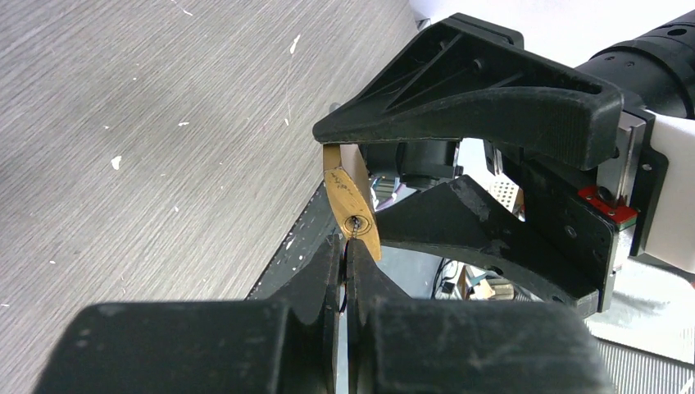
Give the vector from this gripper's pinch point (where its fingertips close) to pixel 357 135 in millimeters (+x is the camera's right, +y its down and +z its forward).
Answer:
(8, -46, 7)

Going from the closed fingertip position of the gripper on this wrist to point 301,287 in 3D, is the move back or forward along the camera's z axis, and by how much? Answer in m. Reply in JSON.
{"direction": "back", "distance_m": 0.061}

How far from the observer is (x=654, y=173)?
11.1 cm

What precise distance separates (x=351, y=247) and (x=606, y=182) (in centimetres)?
9.3

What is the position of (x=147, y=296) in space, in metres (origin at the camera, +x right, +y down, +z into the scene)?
(-0.174, 0.086, 0.306)

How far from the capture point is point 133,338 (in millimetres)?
32

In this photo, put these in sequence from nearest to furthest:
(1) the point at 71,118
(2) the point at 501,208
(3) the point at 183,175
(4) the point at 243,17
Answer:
(2) the point at 501,208, (1) the point at 71,118, (3) the point at 183,175, (4) the point at 243,17

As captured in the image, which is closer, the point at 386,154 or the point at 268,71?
the point at 268,71

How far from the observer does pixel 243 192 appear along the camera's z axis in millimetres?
375

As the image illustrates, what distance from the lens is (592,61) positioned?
0.152 meters

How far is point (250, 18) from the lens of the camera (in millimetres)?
358

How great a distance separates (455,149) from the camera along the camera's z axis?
43.6cm

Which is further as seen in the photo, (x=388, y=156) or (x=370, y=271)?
(x=388, y=156)

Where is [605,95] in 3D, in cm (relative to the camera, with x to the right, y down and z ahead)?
(6.6, -2.6, 9.0)

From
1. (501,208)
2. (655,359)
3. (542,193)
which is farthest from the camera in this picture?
(655,359)

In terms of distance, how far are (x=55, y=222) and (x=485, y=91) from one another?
0.956ft

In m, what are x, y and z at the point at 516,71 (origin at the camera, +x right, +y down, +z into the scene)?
(0.059, -0.044, 0.122)

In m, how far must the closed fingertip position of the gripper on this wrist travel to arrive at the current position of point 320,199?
0.326

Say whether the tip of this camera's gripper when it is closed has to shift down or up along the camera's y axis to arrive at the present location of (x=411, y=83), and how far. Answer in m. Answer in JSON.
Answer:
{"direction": "up", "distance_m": 0.068}

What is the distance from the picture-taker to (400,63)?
6.62 inches

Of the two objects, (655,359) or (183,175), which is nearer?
(183,175)

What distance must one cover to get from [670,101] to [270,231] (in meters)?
0.357

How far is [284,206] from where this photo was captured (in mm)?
425

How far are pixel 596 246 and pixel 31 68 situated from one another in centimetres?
33.6

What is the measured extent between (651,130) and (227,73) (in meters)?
0.333

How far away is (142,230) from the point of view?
0.297m

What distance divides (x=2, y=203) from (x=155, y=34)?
0.538 feet
